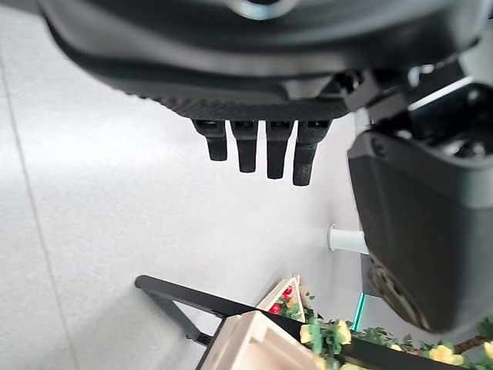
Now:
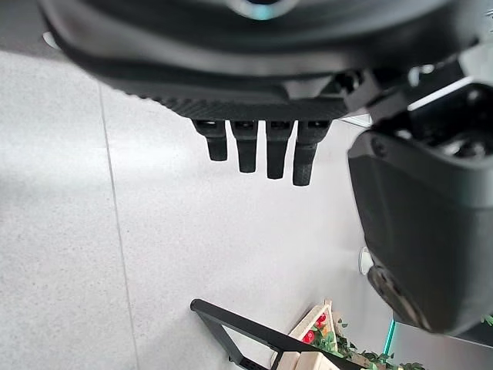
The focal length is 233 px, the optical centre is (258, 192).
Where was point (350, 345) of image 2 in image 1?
[317, 316]
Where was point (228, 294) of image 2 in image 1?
[182, 269]
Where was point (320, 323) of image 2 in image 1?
[286, 296]
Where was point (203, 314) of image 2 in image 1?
[151, 291]
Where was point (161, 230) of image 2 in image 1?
[91, 199]
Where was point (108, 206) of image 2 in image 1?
[15, 168]
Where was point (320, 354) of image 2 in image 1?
[257, 312]
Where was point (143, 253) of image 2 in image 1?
[68, 224]
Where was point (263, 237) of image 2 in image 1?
[223, 211]
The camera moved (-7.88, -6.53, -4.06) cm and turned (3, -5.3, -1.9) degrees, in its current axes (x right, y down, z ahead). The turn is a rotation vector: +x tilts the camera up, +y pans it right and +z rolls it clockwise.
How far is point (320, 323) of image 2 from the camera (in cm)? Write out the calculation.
Match in image 1: (286, 296)
Lens distortion: small
Without the rotation = (286, 296) rotated by (-3, 5.3, 1.9) degrees = (305, 314)
Parallax in x = 305 − 320 = -15 px
Pixels from centre = 305 − 258 = 47 px
Depth = (focal length × move right − pixels from centre × move ahead) ÷ parallax = (233 × (-7.88) − 47 × (-4.06)) ÷ (-15) = (-1836.04 − (-190.82)) ÷ (-15) = -1645.22 ÷ (-15) = 109.7 cm
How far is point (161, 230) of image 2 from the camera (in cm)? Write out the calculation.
Match in image 1: (91, 199)
Lens distortion: small
Without the rotation = (91, 199) rotated by (-3, 5.3, 1.9) degrees = (121, 206)
Parallax in x = 121 − 161 = -40 px
Pixels from centre = 121 − 258 = -137 px
Depth = (focal length × move right − pixels from centre × move ahead) ÷ parallax = (233 × (-7.88) − (-137) × (-4.06)) ÷ (-40) = (-1836.04 − 556.22) ÷ (-40) = -2392.26 ÷ (-40) = 59.8 cm
